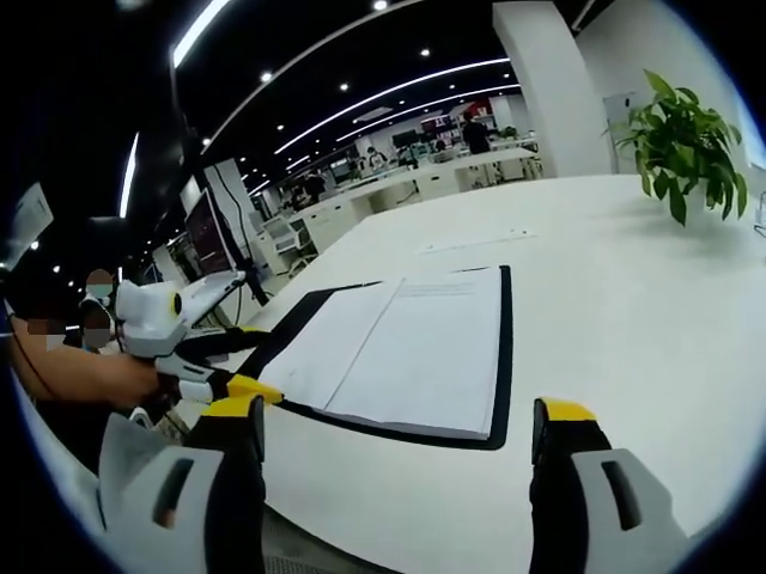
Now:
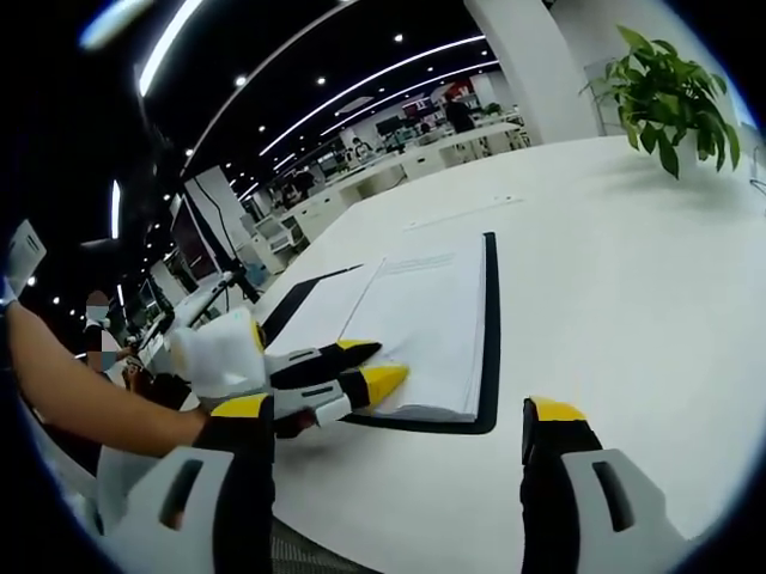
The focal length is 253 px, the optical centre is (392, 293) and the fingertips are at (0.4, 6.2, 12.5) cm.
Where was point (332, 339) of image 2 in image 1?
[350, 353]
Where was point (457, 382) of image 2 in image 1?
[471, 404]
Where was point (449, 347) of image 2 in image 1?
[465, 372]
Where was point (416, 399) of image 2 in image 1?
[430, 417]
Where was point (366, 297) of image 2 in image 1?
[386, 316]
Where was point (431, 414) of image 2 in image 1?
[444, 430]
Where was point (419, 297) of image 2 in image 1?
[437, 322]
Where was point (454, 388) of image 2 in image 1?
[468, 409]
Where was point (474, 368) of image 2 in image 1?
[488, 393]
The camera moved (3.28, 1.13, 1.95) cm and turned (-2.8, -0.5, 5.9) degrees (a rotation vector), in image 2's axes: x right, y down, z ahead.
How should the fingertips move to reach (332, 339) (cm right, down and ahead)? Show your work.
Match in image 1: (350, 353)
Lens distortion: small
With the camera's turn undone = (350, 353) rotated by (2.8, 0.5, -5.9) degrees = (358, 344)
Shift in x = 358 - 332 = 26 px
Pixels from centre = 358 - 392 = -34 px
Depth = (focal length * move right - pixels from centre * move ahead) / shift = (253 * 3.28 - (-34) * 1.95) / 26 = (829.84 - (-66.3)) / 26 = 896.14 / 26 = 34.5 cm
Right of the camera ~ -8.5 cm
Down from the camera ~ 6.5 cm
Offset = (right, down, depth) - fingertips = (-8.5, 6.5, 34.5) - (0.4, 6.2, 12.5) = (-8.9, 0.3, 22.0) cm
Is that point where the fingertips would close? no
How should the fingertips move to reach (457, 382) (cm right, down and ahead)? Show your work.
Match in image 1: (471, 404)
Lens distortion: too large to triangulate
Estimated depth ~ 19.7 cm
Right of the camera ~ 5.4 cm
Down from the camera ~ 7.4 cm
Offset = (right, down, depth) - fingertips = (5.4, 7.4, 19.7) - (0.4, 6.2, 12.5) = (5.0, 1.2, 7.2) cm
Is that point where the fingertips would close? no
